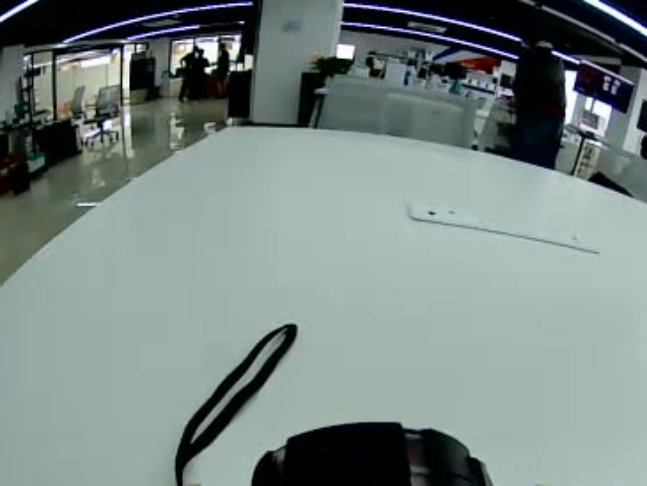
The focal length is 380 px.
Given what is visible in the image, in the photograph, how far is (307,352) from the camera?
239 millimetres

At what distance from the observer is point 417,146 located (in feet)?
3.00

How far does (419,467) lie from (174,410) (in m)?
0.16

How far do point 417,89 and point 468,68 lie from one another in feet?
17.55

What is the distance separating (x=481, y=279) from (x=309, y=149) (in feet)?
1.70

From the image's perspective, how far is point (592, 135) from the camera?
2788 millimetres

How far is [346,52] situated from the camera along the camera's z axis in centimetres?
568.7

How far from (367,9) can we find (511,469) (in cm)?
676.1

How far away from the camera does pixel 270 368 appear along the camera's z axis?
221 mm

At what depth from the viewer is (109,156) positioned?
3933 mm

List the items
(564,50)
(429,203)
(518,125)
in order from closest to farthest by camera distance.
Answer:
1. (429,203)
2. (518,125)
3. (564,50)

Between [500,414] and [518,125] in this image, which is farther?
[518,125]

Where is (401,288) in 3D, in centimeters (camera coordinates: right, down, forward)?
(6.6, 3.8, 31.4)

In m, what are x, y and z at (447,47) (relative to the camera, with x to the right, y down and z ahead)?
(1.880, -3.416, 5.488)

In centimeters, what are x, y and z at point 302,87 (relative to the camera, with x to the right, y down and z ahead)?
(-32.2, -195.8, 444.2)

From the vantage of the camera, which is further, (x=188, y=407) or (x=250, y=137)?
(x=250, y=137)

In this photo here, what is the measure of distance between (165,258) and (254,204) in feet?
0.50

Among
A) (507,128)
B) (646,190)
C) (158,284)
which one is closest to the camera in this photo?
(158,284)

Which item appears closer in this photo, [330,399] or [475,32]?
[330,399]

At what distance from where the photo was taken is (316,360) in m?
0.23

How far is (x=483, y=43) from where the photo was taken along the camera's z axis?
5.33 m

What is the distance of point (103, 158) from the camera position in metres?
3.86

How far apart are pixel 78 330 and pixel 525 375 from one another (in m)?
0.34
